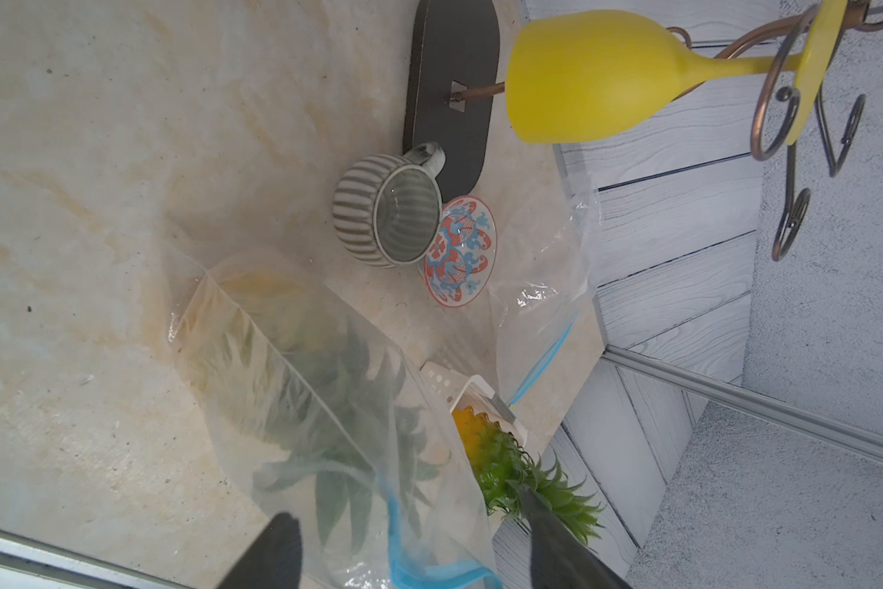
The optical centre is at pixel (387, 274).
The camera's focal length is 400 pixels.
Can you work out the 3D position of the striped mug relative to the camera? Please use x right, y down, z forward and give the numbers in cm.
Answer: (0.1, -10.4, 38.0)
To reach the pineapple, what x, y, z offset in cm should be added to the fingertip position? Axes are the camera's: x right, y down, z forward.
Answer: (12.3, 14.1, 40.1)
